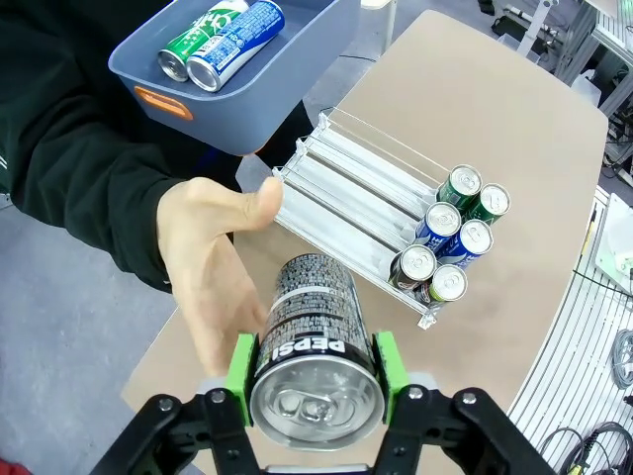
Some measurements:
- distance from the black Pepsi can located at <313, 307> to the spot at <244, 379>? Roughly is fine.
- ~4 cm
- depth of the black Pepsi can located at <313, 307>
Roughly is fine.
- ~14 cm
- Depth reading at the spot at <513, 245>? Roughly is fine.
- ~61 cm
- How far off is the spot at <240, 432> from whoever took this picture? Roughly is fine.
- ~9 cm
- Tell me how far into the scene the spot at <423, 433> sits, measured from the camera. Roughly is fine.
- ~8 cm
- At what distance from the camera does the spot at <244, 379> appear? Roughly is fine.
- ~12 cm
